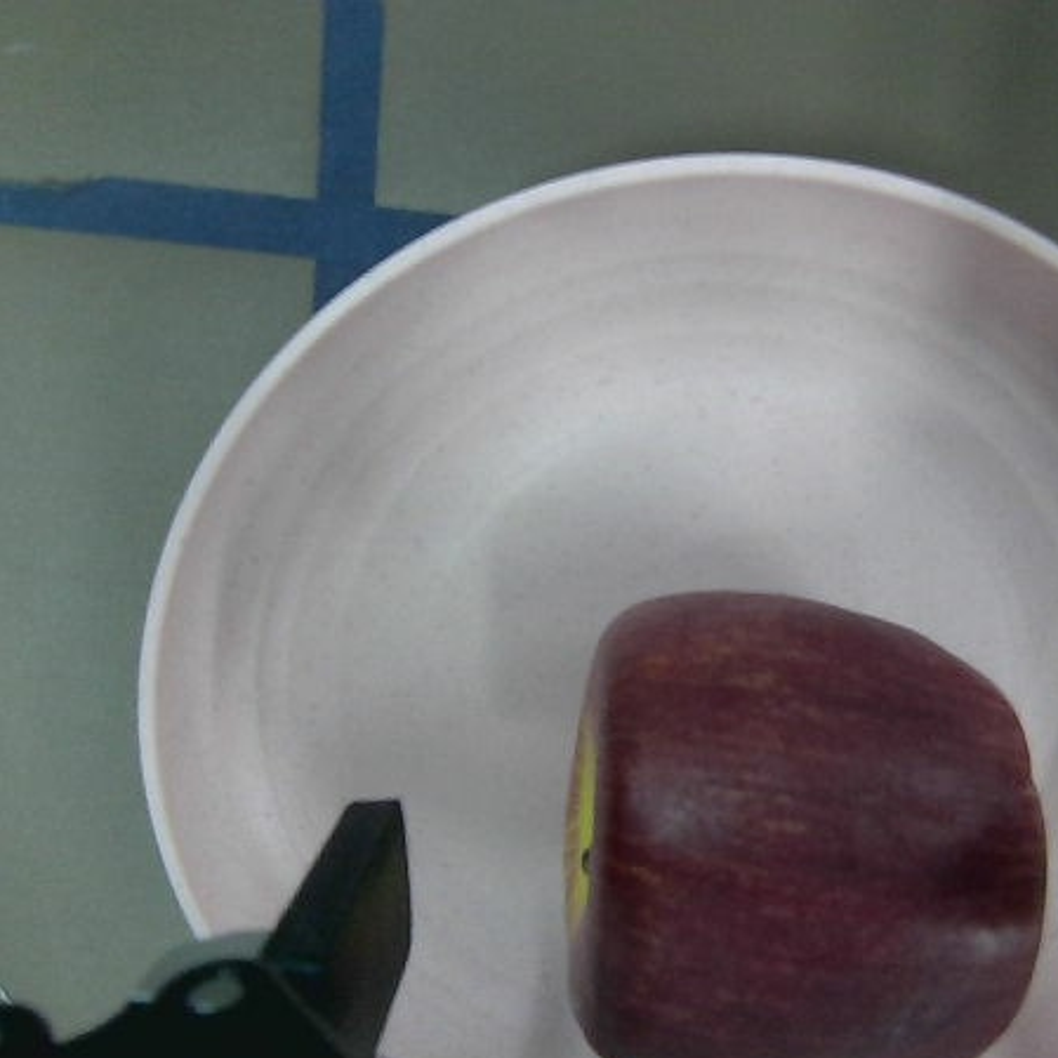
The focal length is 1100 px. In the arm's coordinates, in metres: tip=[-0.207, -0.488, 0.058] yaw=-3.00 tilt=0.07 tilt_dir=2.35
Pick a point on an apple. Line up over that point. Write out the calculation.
Apple: pixel (807, 842)
Spot straight below the gripper: (734, 828)
Offset right in the image ≈ 0.007 m
Offset up in the image ≈ 0.009 m
Image right, in the arm's axes = (cos(yaw), sin(yaw)) = (cos(-3.00), sin(-3.00)) = (-0.990, -0.141)
Image up, in the arm's axes = (-sin(yaw), cos(yaw)) = (0.141, -0.990)
Move = offset right × image right + offset up × image up = 0.007 × (-0.990, -0.141) + 0.009 × (0.141, -0.990) = (-0.006, -0.010) m
Target = tip + move = (-0.207, -0.488) + (-0.006, -0.010) = (-0.213, -0.498) m
Distance to move = √((-0.006)² + (-0.010)²) = 0.012 m
Lined up to begin with (within 0.02 m)? 0.012 < 0.02, so yes
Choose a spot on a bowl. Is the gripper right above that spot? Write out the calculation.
Bowl: pixel (726, 371)
Spot straight below the gripper: (734, 828)
Offset right in the image ≈ 0.003 m
Offset up in the image ≈ 0.061 m
Image right, in the arm's axes = (cos(yaw), sin(yaw)) = (cos(-3.00), sin(-3.00)) = (-0.990, -0.141)
Image up, in the arm's axes = (-sin(yaw), cos(yaw)) = (0.141, -0.990)
Move = offset right × image right + offset up × image up = 0.003 × (-0.990, -0.141) + 0.061 × (0.141, -0.990) = (0.006, -0.061) m
Target = tip + move = (-0.207, -0.488) + (0.006, -0.061) = (-0.201, -0.549) m
Distance to move = √(0.006² + (-0.061)²) = 0.061 m
Lined up (within 0.02 m)? 0.061 ≥ 0.02, so no
